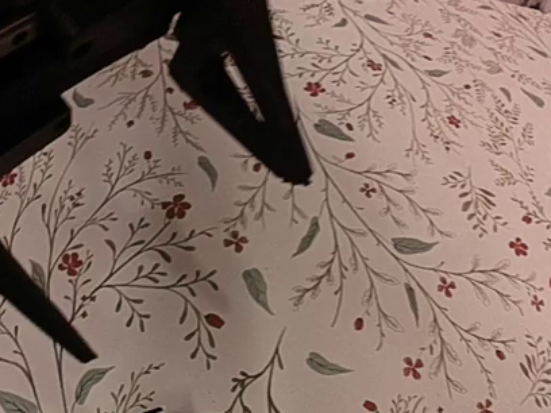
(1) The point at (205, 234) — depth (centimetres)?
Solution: about 28.6 cm
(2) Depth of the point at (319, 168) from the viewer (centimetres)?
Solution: about 33.0 cm
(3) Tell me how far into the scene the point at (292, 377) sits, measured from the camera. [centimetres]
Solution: about 24.0 cm
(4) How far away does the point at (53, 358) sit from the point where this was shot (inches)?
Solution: about 8.9 in
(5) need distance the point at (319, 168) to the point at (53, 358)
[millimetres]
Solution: about 217 mm
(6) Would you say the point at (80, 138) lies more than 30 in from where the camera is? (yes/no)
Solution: no
